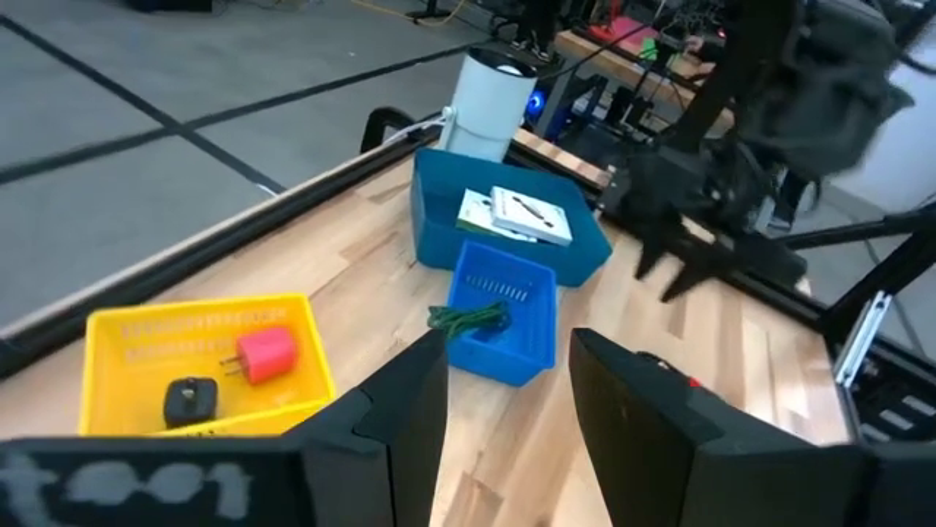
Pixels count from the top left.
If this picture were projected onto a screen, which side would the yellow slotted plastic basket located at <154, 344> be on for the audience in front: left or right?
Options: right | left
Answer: left
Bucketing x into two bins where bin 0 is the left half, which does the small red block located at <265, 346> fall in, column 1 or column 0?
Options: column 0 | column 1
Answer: column 0
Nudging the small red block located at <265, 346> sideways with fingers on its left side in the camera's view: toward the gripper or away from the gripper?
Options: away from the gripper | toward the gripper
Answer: toward the gripper
